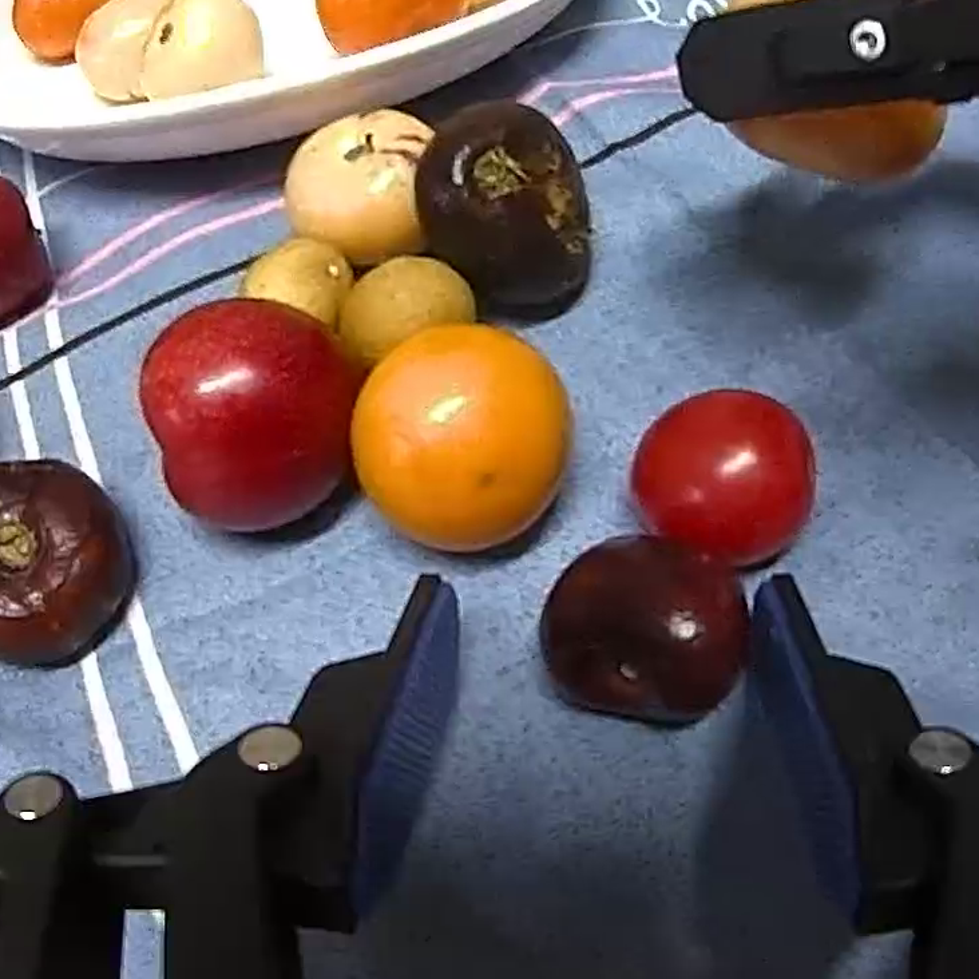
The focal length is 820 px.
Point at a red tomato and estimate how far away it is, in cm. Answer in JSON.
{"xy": [721, 474], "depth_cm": 13.1}
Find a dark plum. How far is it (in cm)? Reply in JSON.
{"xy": [641, 626], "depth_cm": 11.1}
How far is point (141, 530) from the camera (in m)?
0.144
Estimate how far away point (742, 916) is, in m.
0.102
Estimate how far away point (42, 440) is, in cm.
15.5
